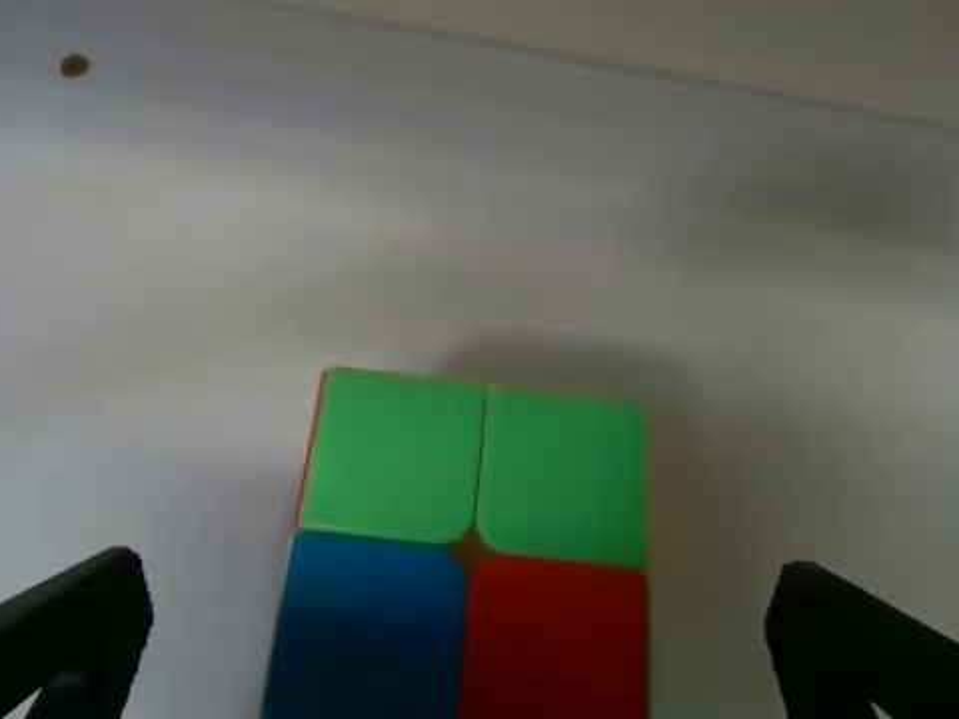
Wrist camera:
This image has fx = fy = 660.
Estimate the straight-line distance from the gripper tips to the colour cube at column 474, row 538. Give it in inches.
0.3 in
